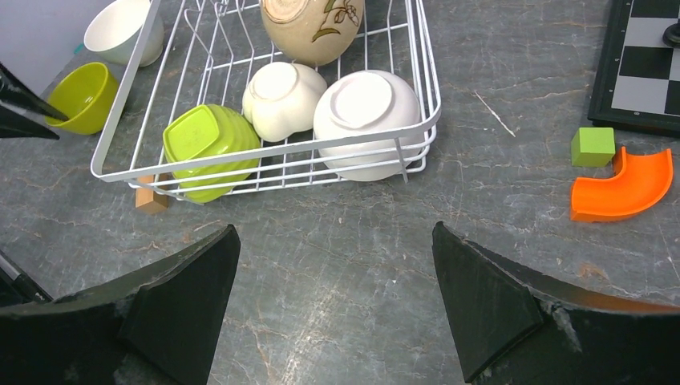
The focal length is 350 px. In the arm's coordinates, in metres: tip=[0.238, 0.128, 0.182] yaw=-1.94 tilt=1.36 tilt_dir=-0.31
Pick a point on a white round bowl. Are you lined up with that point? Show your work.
White round bowl: pixel (286, 87)
Spot straight below the gripper: (392, 300)
Gap right in the picture ~ -0.085 m
Gap up in the picture ~ 0.202 m
Picture right, in the arm's axes = (cos(yaw), sin(yaw)) = (cos(-1.94), sin(-1.94)) = (-0.361, -0.933)
Picture up, in the arm's axes = (-sin(yaw), cos(yaw)) = (0.933, -0.361)
Move = gap right * picture right + gap up * picture up = -0.085 * (-0.361, -0.933) + 0.202 * (0.933, -0.361) = (0.219, 0.006) m
Goal = tip + move = (0.238, 0.128) + (0.219, 0.006) = (0.457, 0.134) m
Distance to move = sqrt(0.219**2 + 0.006**2) = 0.219 m
Lined up (within 0.02 m)? 0.219 >= 0.02, so no
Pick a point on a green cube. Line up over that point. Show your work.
Green cube: pixel (593, 148)
Spot straight below the gripper: (392, 300)
Gap right in the picture ~ 0.176 m
Gap up in the picture ~ 0.107 m
Picture right, in the arm's axes = (cos(yaw), sin(yaw)) = (cos(-1.94), sin(-1.94)) = (-0.361, -0.933)
Picture up, in the arm's axes = (-sin(yaw), cos(yaw)) = (0.933, -0.361)
Move = gap right * picture right + gap up * picture up = 0.176 * (-0.361, -0.933) + 0.107 * (0.933, -0.361) = (0.036, -0.203) m
Goal = tip + move = (0.238, 0.128) + (0.036, -0.203) = (0.274, -0.075) m
Distance to move = sqrt(0.036**2 + (-0.203)**2) = 0.206 m
Lined up to begin with (within 0.02 m)? 0.206 >= 0.02, so no
